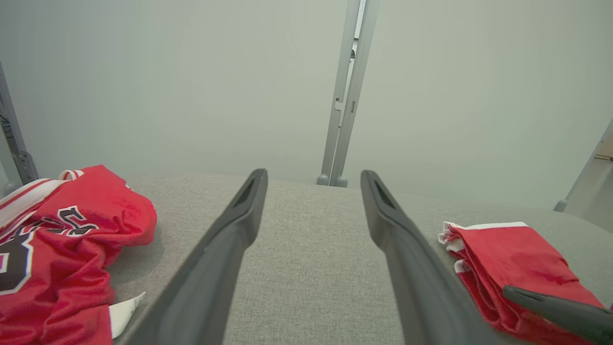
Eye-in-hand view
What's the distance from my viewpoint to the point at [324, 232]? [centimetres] 33.7 cm
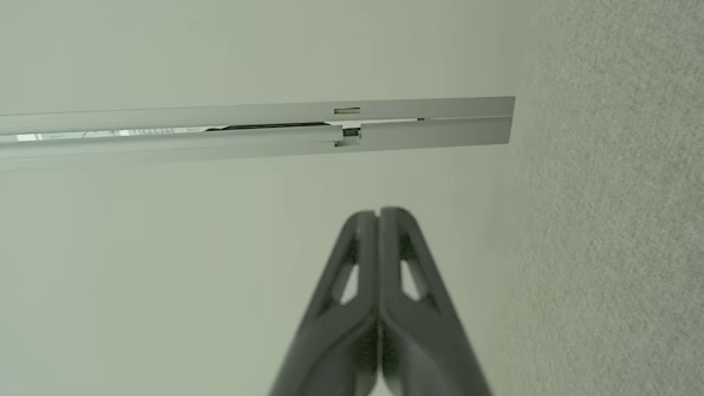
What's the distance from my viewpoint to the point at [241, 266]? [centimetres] 94.0 cm
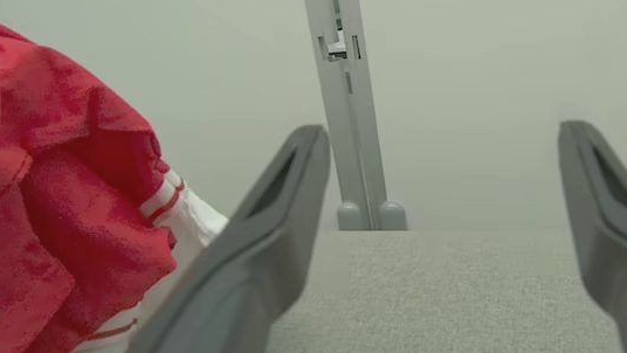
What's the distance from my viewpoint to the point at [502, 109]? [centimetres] 77.7 cm
